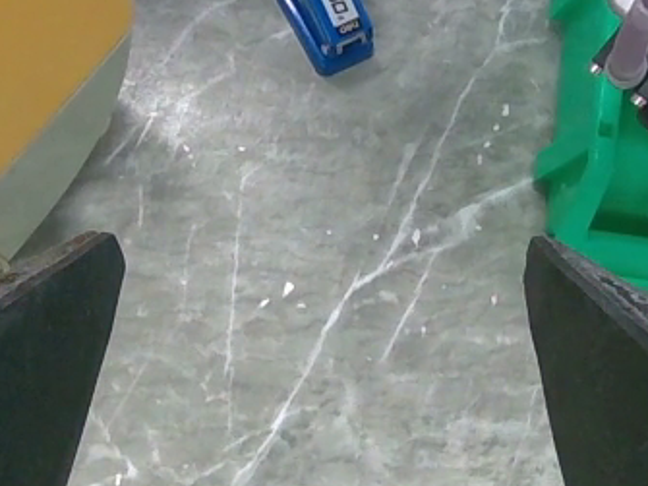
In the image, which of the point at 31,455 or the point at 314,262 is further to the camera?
the point at 314,262

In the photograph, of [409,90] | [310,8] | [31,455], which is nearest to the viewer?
[31,455]

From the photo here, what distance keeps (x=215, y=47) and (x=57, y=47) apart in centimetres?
14.7

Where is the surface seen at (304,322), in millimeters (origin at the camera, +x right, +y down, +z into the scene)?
(-9, 37, 365)

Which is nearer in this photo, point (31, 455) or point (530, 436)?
point (31, 455)

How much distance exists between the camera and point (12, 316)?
110 millimetres

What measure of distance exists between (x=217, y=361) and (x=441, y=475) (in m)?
0.12

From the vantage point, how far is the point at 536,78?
392 millimetres

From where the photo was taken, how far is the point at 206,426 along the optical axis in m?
0.35

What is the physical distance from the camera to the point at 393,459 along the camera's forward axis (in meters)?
0.36

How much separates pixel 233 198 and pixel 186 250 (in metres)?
0.03

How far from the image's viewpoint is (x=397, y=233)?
37.5 cm

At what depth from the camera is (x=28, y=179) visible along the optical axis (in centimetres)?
29.0

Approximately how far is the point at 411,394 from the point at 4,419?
0.897ft

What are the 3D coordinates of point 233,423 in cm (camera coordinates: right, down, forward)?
(-4.1, 8.1, 35.7)

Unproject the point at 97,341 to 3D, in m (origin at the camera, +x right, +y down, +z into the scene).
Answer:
(-0.043, 0.018, 0.147)

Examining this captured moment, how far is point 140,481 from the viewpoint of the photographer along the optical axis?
0.35 metres

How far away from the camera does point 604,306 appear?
4.43 inches

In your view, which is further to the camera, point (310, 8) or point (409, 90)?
point (409, 90)

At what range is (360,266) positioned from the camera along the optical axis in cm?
37.1

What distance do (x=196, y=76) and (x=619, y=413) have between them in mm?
308

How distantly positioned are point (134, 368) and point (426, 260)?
14.6 centimetres

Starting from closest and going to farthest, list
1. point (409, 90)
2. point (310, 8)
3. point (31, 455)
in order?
point (31, 455)
point (310, 8)
point (409, 90)
